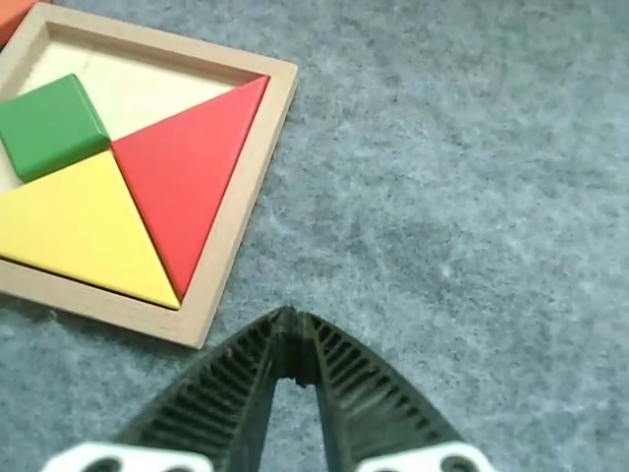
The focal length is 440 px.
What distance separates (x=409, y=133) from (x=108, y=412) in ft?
0.495

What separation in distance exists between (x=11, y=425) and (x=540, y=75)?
0.804ft

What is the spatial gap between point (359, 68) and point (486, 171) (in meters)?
0.072

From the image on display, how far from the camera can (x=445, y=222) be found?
0.171 metres

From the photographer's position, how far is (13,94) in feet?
0.598

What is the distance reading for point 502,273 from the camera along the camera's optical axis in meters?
0.164

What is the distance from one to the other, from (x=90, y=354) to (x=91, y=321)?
1.1 cm

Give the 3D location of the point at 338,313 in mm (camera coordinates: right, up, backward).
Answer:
(5, -27, -158)

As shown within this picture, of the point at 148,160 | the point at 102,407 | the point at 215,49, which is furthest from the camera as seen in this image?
the point at 215,49

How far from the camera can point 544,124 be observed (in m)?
0.190

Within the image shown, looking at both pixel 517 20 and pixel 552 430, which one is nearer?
pixel 552 430

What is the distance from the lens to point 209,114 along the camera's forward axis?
0.174 metres

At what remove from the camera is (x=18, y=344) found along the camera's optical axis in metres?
0.150

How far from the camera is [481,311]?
159 millimetres

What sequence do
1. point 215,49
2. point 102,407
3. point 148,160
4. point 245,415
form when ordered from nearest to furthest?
point 245,415 < point 102,407 < point 148,160 < point 215,49

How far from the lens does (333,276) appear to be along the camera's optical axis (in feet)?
0.533

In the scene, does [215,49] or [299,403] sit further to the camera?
[215,49]

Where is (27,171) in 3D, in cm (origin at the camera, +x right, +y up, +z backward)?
(-10.9, 2.4, -16.2)

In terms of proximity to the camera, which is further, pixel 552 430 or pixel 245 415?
pixel 552 430

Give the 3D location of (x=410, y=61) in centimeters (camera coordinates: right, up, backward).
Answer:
(3.8, 7.9, -20.0)

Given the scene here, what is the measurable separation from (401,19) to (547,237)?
0.396ft

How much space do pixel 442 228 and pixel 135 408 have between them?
0.408 ft

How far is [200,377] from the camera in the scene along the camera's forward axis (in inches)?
3.82
